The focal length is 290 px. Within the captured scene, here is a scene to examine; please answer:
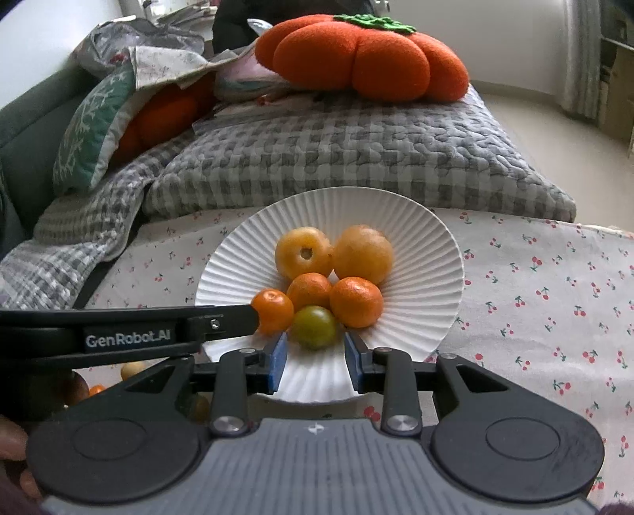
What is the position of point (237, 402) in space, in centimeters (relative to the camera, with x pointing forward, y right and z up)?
(6.6, -1.9, -3.3)

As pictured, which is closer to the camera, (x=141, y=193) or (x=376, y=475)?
(x=376, y=475)

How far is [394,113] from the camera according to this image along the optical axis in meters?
0.354

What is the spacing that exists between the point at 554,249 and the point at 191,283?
0.400m

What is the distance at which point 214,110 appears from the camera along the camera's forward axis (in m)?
0.506

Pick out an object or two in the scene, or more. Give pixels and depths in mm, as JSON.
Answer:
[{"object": "green fruit", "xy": [316, 327], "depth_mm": 195}, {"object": "orange pumpkin cushion", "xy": [365, 56], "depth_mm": 317}, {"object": "white ribbed plate", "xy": [428, 254], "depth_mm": 223}, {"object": "grey checked quilt", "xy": [337, 159], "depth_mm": 327}]

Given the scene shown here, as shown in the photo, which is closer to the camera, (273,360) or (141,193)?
(273,360)

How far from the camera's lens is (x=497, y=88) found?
154.4 centimetres

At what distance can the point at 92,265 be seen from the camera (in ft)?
1.082

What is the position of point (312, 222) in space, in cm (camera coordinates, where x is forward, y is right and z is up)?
(29.0, -0.2, 4.6)

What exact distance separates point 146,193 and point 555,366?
570 millimetres

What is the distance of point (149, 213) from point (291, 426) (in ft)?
1.557

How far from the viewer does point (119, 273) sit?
362 millimetres

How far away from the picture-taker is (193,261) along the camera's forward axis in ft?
1.104

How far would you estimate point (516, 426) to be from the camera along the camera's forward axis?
47 mm

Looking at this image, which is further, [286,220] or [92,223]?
[92,223]

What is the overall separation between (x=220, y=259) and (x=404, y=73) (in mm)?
333

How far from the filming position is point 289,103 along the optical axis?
0.443m
